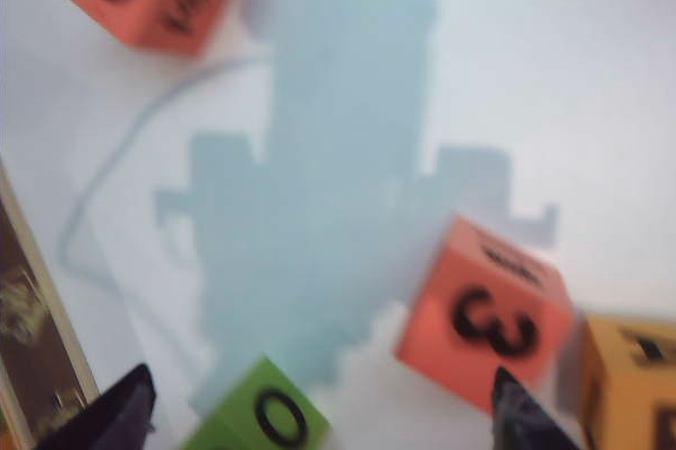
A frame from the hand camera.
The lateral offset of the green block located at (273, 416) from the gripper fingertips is 3.8 cm to the left.
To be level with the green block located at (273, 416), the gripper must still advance 9.7 cm.
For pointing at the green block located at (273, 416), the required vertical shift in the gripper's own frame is down.
